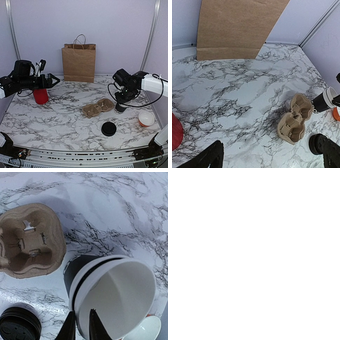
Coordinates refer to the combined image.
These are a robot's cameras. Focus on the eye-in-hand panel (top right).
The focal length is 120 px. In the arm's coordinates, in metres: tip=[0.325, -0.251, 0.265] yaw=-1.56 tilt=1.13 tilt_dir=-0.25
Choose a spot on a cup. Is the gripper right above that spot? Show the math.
Cup: pixel (323, 102)
Going straight down, the gripper lands at: (229, 154)
Offset right in the image ≈ 0.322 m
Offset up in the image ≈ 0.203 m
Image right, in the arm's axes = (cos(yaw), sin(yaw)) = (cos(-1.56), sin(-1.56)) = (0.011, -1.000)
Image up, in the arm's axes = (-sin(yaw), cos(yaw)) = (1.000, 0.011)
Move = offset right × image right + offset up × image up = 0.322 × (0.011, -1.000) + 0.203 × (1.000, 0.011) = (0.207, -0.320) m
Goal = tip + move = (0.325, -0.251) + (0.207, -0.320) = (0.532, -0.571) m
Distance to move = √(0.207² + (-0.320)²) = 0.381 m
Lined up (within 0.02 m)? 0.381 ≥ 0.02, so no
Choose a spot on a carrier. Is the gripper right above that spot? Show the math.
Carrier: pixel (296, 119)
Going straight down, the gripper lands at: (229, 154)
Offset right in the image ≈ 0.204 m
Offset up in the image ≈ 0.131 m
Image right, in the arm's axes = (cos(yaw), sin(yaw)) = (cos(-1.56), sin(-1.56)) = (0.011, -1.000)
Image up, in the arm's axes = (-sin(yaw), cos(yaw)) = (1.000, 0.011)
Move = offset right × image right + offset up × image up = 0.204 × (0.011, -1.000) + 0.131 × (1.000, 0.011) = (0.133, -0.203) m
Goal = tip + move = (0.325, -0.251) + (0.133, -0.203) = (0.458, -0.454) m
Distance to move = √(0.133² + (-0.203)²) = 0.243 m
Lined up (within 0.02 m)? 0.243 ≥ 0.02, so no
